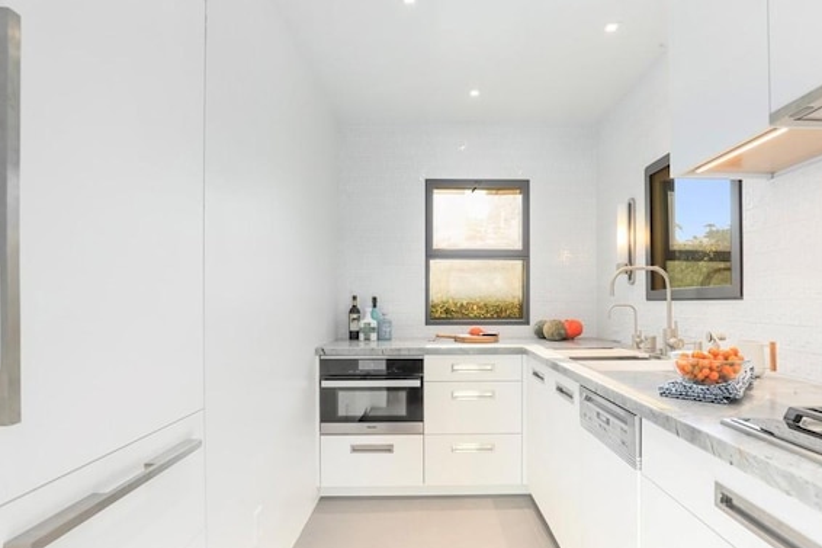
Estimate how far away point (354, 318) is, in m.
3.498
